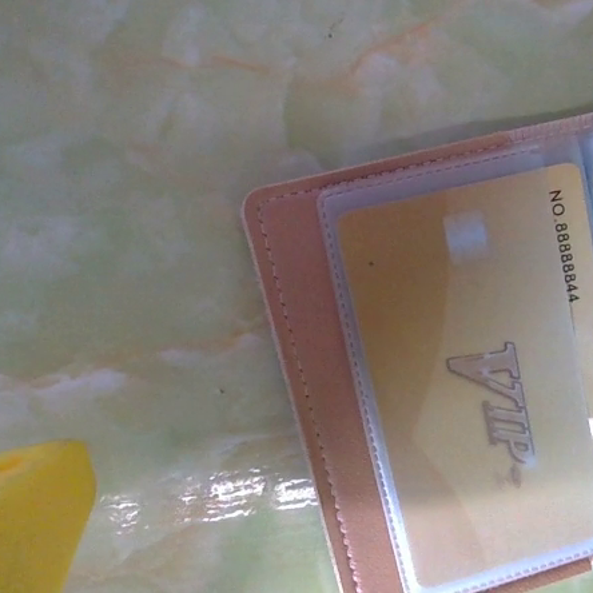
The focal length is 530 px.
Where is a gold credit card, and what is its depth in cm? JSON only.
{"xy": [460, 285], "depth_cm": 11.2}
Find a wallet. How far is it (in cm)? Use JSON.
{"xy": [501, 306], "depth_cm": 11.4}
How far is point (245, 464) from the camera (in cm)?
11.7
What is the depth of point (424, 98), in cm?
11.6
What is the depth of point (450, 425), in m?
0.116
